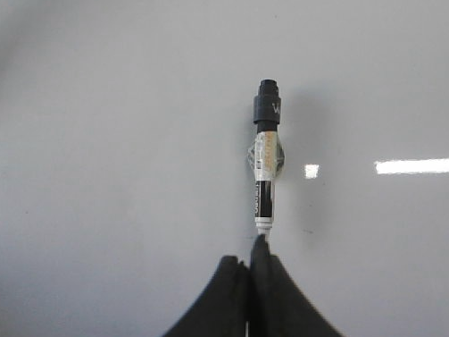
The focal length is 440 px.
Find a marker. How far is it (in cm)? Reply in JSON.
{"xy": [267, 101], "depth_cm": 33.5}
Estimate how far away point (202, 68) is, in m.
0.371
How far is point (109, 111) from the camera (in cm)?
37.3
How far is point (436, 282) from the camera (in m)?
0.349
